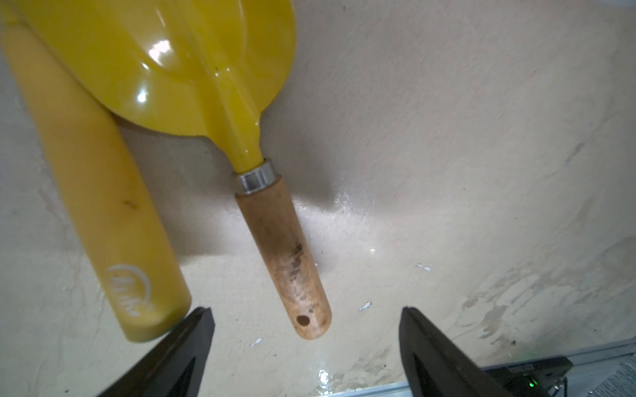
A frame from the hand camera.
The wooden handle seen at [282, 254]: does the gripper go up or down in its camera picture to point straight at it?
=> up
Looking at the gripper, is the wooden handle seen at [282, 254] off to its left or its right?
=> left
What move in the gripper's own frame would carry the fingertips to the yellow handle seen at [103, 192]?
=> left: 64 millimeters, up: 57 millimeters, forward: 0 millimeters
